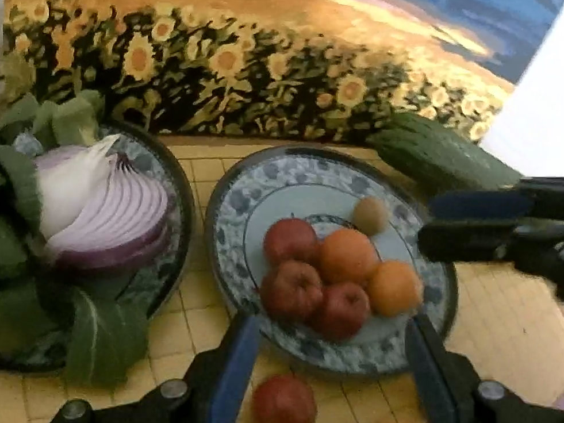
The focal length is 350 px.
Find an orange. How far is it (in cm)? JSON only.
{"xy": [396, 291], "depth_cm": 20.1}
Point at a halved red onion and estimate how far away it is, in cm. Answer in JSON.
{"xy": [119, 231], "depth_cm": 12.7}
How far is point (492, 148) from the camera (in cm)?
45.5
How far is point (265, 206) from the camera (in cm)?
23.1
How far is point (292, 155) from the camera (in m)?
0.258
